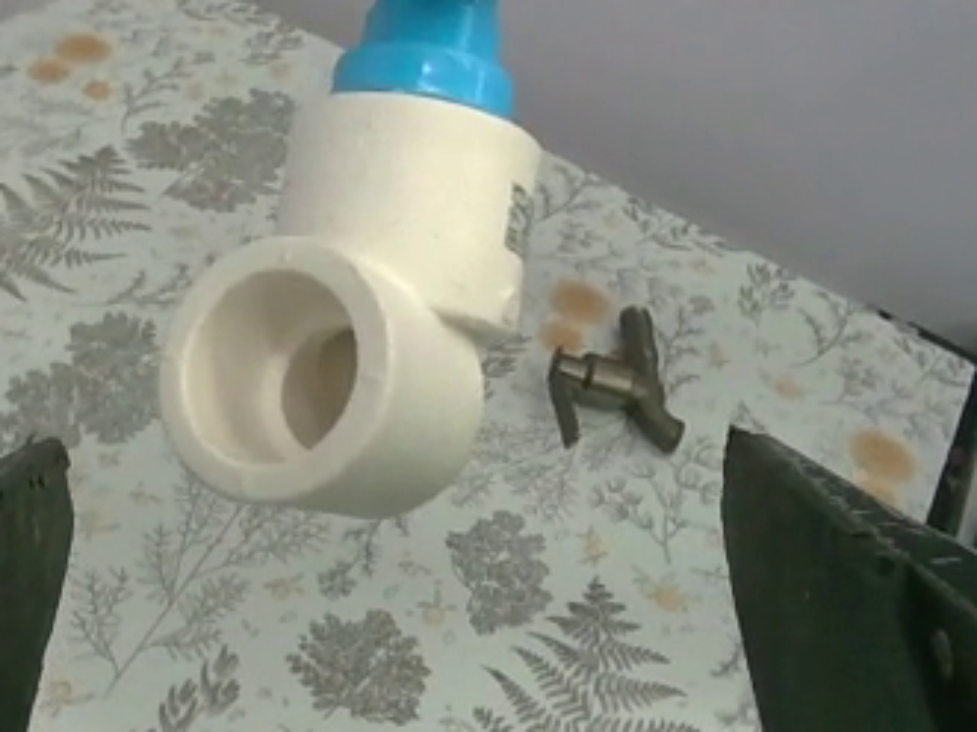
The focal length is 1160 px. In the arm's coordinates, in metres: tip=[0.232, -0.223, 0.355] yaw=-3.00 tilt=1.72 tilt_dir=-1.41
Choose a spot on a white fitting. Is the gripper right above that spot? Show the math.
White fitting: at (323, 373)
Spot straight below the gripper: (394, 471)
Error right in the picture ≈ -0.011 m
Error up in the picture ≈ 0.015 m
Picture right, in the arm's axes = (cos(yaw), sin(yaw)) = (cos(-3.00), sin(-3.00)) = (-0.990, -0.141)
Picture up, in the arm's axes = (-sin(yaw), cos(yaw)) = (0.141, -0.990)
Move = error right × picture right + error up × picture up = -0.011 × (-0.990, -0.141) + 0.015 × (0.141, -0.990) = (0.013, -0.013) m
Goal = tip + move = (0.232, -0.223) + (0.013, -0.013) = (0.245, -0.236) m
Distance to move = √(0.013² + (-0.013)²) = 0.018 m
Lined up (within 0.02 m)? 0.018 < 0.02, so yes
